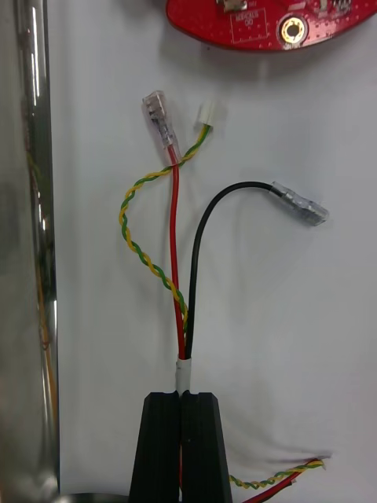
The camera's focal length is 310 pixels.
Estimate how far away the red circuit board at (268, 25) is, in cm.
8.0
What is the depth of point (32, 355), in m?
0.125
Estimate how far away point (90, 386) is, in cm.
13.8
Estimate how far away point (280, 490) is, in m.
0.153
